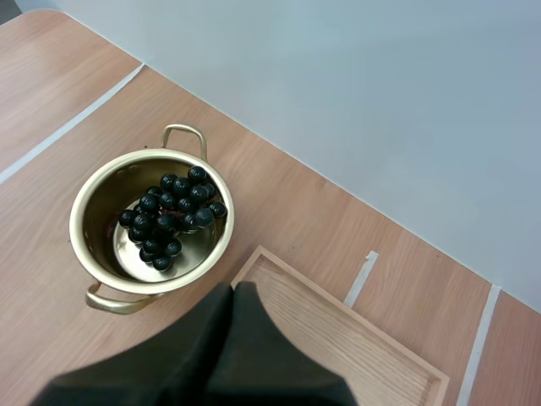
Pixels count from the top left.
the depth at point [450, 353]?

39.6 centimeters

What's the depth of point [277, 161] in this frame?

48.0 centimeters

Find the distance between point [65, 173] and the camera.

42.6 centimeters

